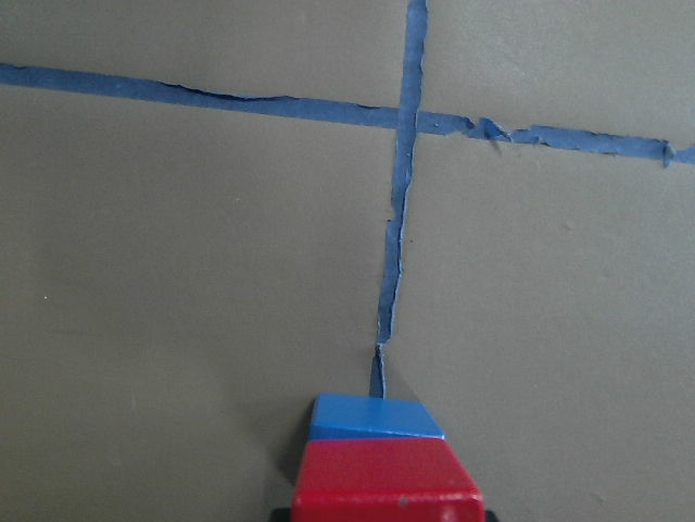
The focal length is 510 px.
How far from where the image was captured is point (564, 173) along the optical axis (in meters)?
0.240

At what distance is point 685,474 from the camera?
238 mm

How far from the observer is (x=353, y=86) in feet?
0.780

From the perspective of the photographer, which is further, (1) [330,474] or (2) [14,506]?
(2) [14,506]

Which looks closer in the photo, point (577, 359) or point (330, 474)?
point (330, 474)

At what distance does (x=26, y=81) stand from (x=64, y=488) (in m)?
0.186

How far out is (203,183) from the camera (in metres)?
0.233

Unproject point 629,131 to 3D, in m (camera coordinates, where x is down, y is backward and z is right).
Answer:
(-0.064, -0.242, 0.135)

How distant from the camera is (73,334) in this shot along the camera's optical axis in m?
0.228

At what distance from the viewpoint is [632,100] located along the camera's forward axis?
243 millimetres

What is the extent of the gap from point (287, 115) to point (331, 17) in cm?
5.1

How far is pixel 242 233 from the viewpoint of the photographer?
0.765 ft

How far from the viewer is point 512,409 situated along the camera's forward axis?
236mm

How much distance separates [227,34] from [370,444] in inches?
7.54

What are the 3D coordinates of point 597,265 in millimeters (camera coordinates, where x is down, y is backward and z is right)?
(1, -240, 118)

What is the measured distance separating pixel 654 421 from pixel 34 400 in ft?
0.941

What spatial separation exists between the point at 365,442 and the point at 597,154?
0.174 metres

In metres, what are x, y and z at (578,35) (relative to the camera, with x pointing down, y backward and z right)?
(-0.110, -0.243, 0.111)

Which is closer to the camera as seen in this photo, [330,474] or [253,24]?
[330,474]

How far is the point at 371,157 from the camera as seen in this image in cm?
23.7

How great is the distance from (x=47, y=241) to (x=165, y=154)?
66 mm
